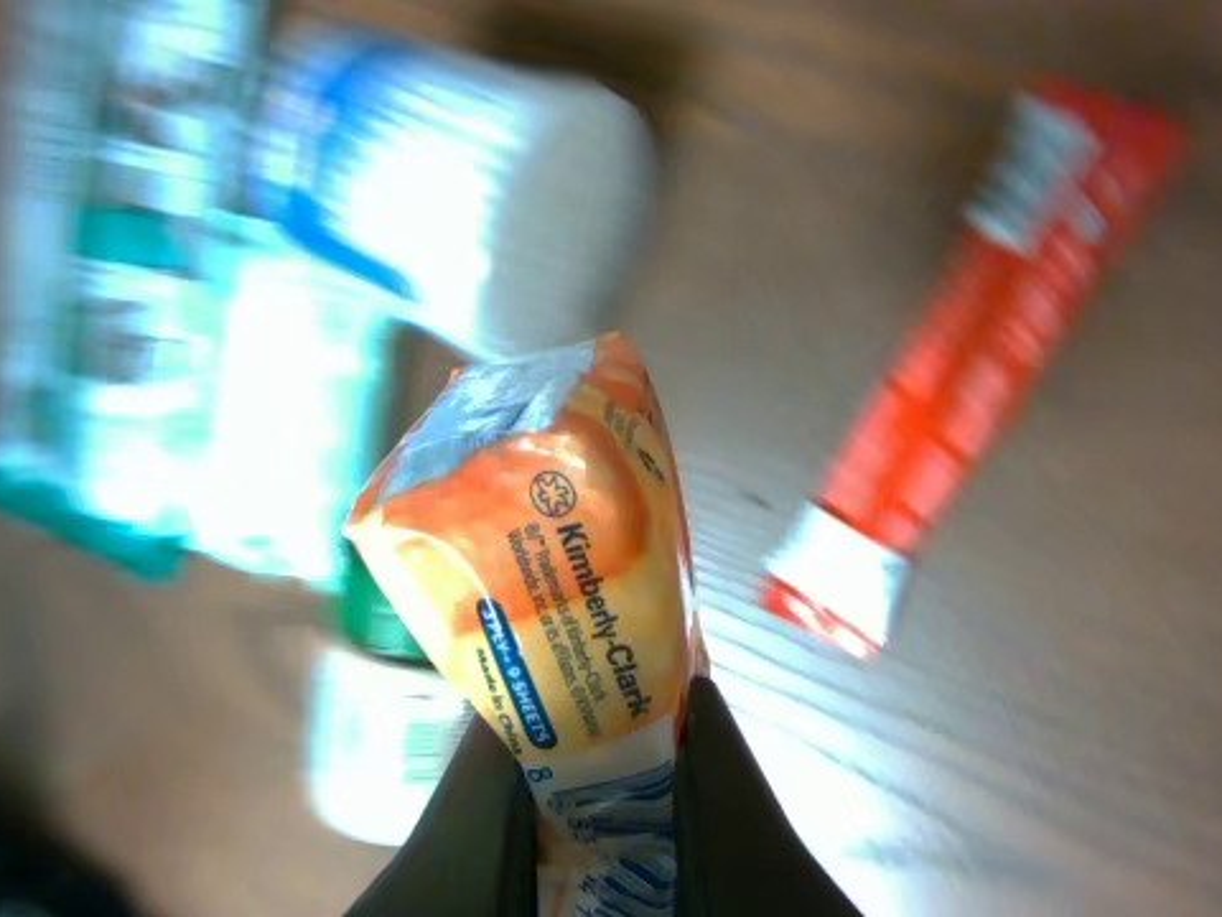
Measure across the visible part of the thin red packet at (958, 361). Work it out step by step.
True size ≈ 15.7 cm
Edge pixels: (802, 626), (1113, 100)
Size in the image = √((1113 - 802)² + (626 - 100)²) = 611 px
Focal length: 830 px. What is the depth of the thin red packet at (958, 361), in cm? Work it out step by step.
Depth = focal length × true size / size in the image = 830 × 15.7 / 611 = 21.3 cm
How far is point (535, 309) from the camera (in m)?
0.224
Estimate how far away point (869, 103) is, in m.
0.225
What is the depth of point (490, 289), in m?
0.205
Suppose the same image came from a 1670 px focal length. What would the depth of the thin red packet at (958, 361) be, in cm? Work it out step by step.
Depth = focal length × true size / size in the image = 1670 × 15.7 / 611 = 42.9 cm
